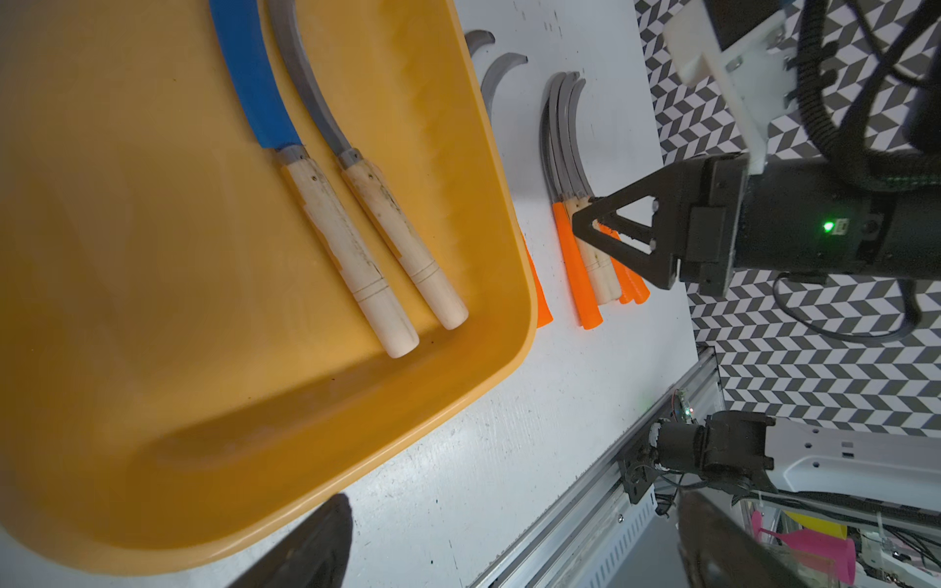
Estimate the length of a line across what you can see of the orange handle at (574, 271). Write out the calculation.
Physical span ≈ 14.4 cm
Edges: (553, 204), (593, 327)
Span in the image = √((593 - 553)² + (327 - 204)²) = 129 px
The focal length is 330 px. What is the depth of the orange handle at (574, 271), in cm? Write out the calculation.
Distance from the camera = focal length × physical span / span in the image = 330 × 14.4 / 129 = 36.8 cm
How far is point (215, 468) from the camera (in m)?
0.172
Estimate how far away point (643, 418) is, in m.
0.483
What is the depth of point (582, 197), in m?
0.402
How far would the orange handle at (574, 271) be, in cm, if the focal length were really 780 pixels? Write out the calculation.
Distance from the camera = focal length × physical span / span in the image = 780 × 14.4 / 129 = 87.1 cm
